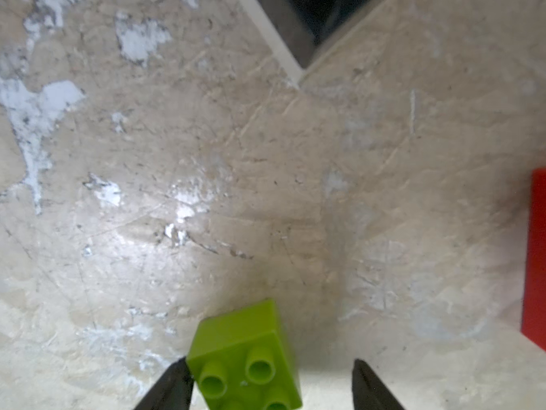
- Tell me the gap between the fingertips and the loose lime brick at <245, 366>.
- 15 mm.
